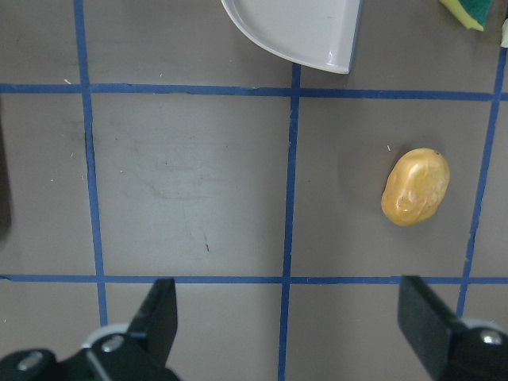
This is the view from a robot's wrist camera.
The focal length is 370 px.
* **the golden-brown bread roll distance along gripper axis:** 0.256 meters.
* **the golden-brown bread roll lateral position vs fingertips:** 0.153 meters right.
